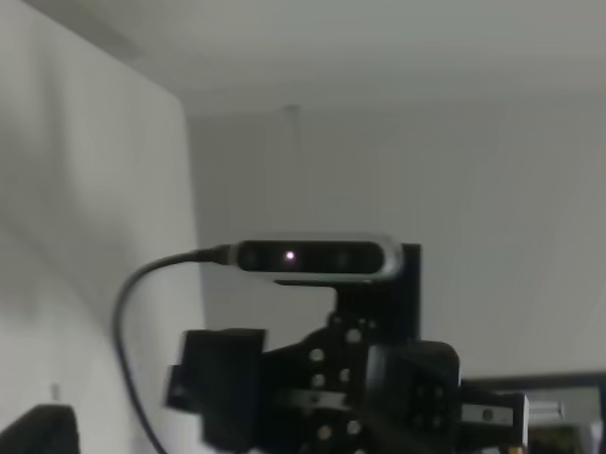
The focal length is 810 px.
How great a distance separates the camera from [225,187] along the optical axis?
0.86 m

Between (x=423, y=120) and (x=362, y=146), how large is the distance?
0.241 feet

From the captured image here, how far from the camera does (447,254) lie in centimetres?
89.8

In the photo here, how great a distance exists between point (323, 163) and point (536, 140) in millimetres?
239

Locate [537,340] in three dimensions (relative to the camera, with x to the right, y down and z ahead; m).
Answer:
(0.265, 0.128, 0.914)

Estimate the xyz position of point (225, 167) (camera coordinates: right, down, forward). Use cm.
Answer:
(-8.3, -6.3, 86.3)

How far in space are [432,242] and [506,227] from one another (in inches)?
3.37

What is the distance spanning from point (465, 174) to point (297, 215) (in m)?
0.19

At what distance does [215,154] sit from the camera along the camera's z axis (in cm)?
86.0

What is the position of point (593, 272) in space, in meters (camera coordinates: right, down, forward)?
(0.328, 0.052, 0.914)

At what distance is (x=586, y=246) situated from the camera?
911 mm

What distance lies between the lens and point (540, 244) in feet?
2.97

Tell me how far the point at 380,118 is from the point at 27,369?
1.838 ft

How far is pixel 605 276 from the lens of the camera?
0.92 m

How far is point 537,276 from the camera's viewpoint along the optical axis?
90.9cm

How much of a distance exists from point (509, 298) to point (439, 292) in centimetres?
8.1

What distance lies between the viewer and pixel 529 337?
913 millimetres

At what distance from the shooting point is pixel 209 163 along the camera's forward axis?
86.0 centimetres
